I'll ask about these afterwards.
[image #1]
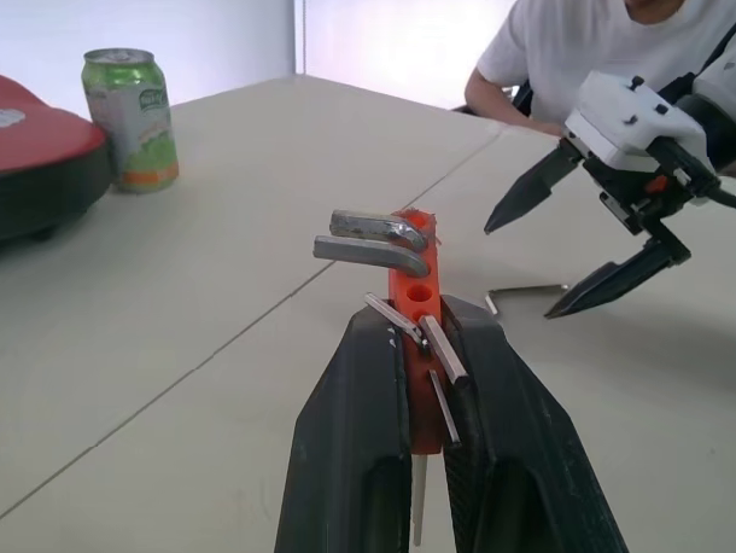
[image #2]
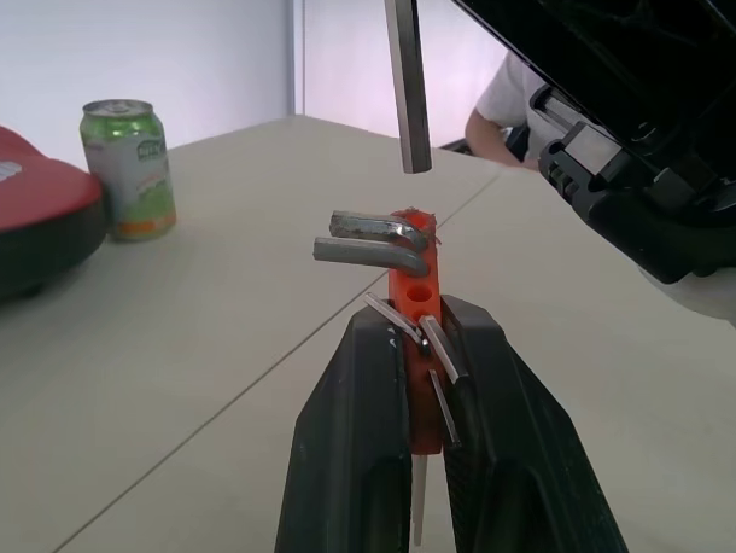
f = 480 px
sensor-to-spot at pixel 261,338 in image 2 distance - 32 cm
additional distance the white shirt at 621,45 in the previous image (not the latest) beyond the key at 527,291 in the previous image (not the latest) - 47 cm
